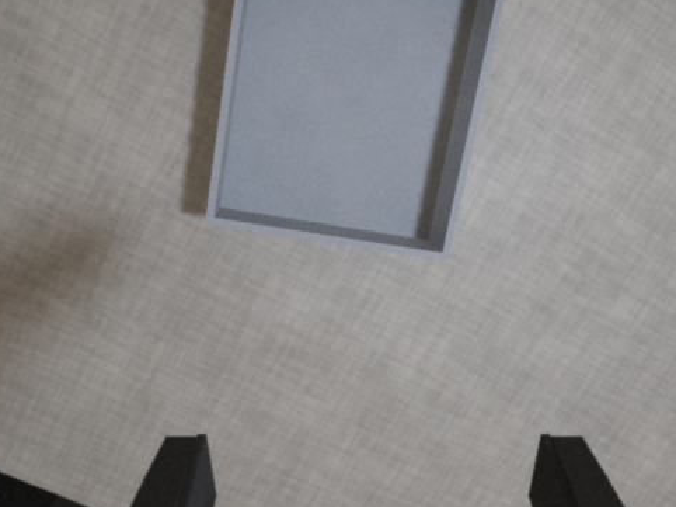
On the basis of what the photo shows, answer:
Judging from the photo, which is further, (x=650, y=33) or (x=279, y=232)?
(x=650, y=33)

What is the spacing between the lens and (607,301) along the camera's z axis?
1.334 ft

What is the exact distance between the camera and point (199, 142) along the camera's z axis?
1.187 feet

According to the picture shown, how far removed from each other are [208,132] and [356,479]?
241 millimetres

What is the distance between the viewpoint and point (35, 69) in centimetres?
34.6

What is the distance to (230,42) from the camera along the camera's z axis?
315 mm

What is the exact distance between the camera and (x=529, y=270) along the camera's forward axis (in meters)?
0.397

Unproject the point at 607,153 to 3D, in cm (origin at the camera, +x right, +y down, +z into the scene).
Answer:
(16.4, -6.0, 38.5)

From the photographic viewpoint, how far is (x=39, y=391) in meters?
0.386

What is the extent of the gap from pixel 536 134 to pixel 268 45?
165mm

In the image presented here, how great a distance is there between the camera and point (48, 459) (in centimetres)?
39.7

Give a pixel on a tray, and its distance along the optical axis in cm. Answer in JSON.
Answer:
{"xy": [351, 89], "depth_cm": 36.0}

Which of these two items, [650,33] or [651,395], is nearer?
[650,33]

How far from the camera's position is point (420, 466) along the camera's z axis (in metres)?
0.421

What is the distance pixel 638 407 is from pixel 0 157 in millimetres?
426

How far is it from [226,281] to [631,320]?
260 millimetres

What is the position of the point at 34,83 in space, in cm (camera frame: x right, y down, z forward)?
(-16.5, -9.2, 34.7)
